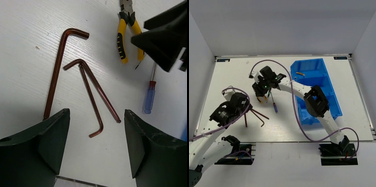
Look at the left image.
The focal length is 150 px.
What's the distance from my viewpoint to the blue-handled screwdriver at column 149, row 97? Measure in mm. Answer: 335
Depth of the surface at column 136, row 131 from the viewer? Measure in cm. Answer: 9.4
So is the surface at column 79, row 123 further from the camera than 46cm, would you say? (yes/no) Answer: no
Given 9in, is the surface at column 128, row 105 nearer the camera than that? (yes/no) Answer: no
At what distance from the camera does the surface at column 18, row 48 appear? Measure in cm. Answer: 25.8
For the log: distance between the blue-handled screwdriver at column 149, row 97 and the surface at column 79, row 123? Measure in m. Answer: 0.163
